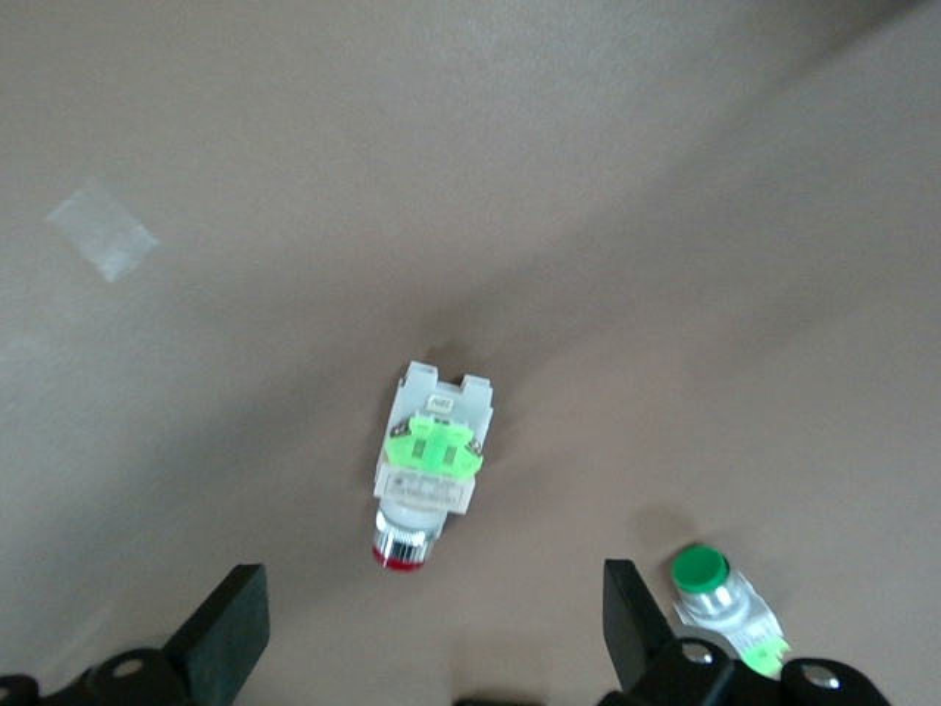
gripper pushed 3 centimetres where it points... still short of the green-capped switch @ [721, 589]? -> yep
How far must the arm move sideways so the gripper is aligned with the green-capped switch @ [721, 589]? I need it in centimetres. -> 12 centimetres right or so.
